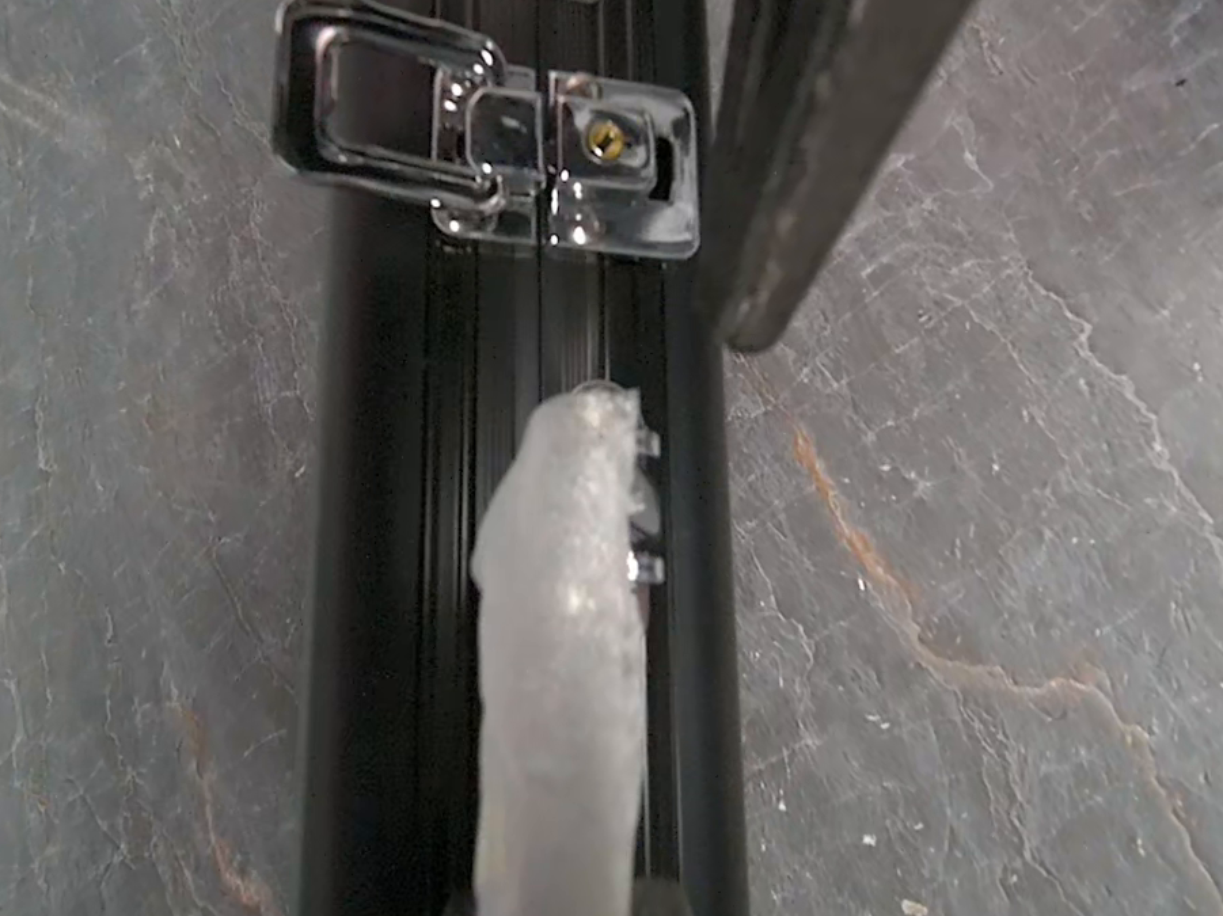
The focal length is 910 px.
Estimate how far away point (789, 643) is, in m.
0.283
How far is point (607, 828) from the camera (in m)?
0.077
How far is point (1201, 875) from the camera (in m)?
0.231
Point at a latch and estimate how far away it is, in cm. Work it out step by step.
Position in the image: (482, 171)
Edge pixels: (455, 236), (508, 63)
Span in pixels = √((508 - 455)² + (236 - 63)²) = 181 px
Real span ≈ 2.7 cm
Distance = focal length × real span / span in pixels = 910 × 2.7 / 181 = 13.6 cm
